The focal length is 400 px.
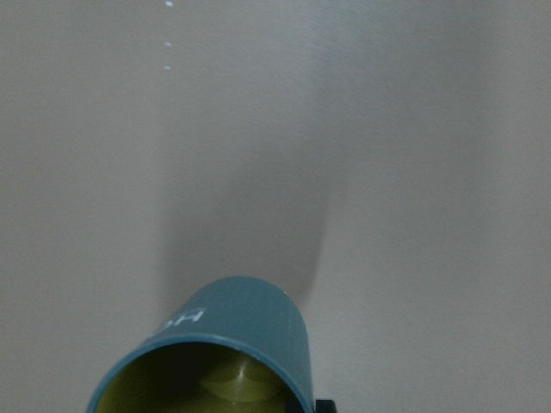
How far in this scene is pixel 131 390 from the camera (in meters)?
0.157

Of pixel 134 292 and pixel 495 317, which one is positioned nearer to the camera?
pixel 495 317

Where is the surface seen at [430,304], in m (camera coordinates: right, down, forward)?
(0.105, 0.067, 0.270)

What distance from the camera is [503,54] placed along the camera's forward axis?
263 mm

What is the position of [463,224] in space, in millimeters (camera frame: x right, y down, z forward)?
(125, 13, 267)

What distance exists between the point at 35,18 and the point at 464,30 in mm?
317

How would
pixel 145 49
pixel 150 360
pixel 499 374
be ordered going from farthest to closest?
pixel 145 49 → pixel 499 374 → pixel 150 360

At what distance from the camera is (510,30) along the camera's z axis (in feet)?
0.861

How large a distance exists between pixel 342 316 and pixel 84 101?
9.78 inches

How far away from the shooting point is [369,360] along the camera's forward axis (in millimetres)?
276

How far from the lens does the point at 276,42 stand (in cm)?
28.3

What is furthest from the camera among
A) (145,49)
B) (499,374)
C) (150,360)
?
(145,49)

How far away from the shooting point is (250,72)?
0.286 meters

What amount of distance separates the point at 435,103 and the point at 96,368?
313 mm

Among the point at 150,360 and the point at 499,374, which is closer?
the point at 150,360

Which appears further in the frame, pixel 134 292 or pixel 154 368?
pixel 134 292

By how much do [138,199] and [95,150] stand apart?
0.050 meters

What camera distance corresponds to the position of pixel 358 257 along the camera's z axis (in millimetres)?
276

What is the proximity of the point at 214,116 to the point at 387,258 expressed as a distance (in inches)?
6.25

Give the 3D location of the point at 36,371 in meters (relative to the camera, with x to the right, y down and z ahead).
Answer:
(-0.187, 0.130, 0.309)

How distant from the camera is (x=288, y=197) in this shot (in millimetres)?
283

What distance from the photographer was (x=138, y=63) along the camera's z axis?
29.7cm
